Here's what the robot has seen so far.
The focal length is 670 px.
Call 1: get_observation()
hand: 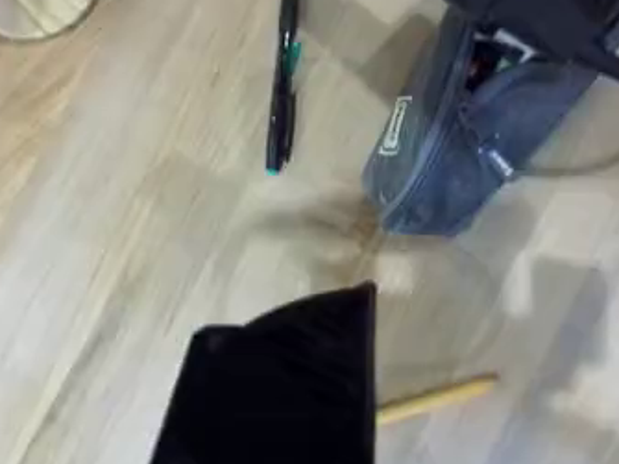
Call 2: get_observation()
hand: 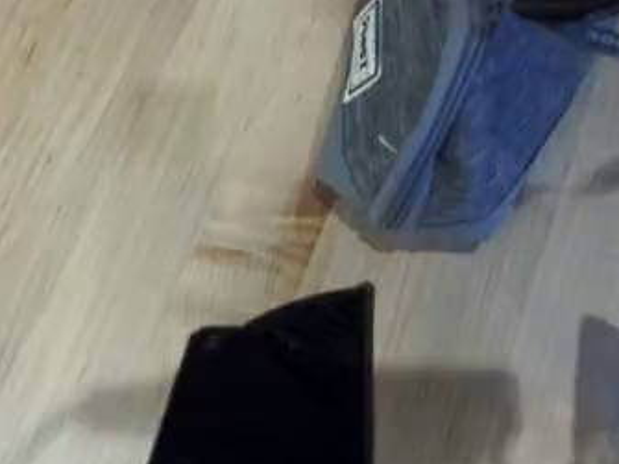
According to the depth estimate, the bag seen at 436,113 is 8.0 in from the camera.
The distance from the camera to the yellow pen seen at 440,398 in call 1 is 17.1 in.
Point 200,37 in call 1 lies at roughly 18.6 in from the camera.
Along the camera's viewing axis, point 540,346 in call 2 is 10.6 in out.
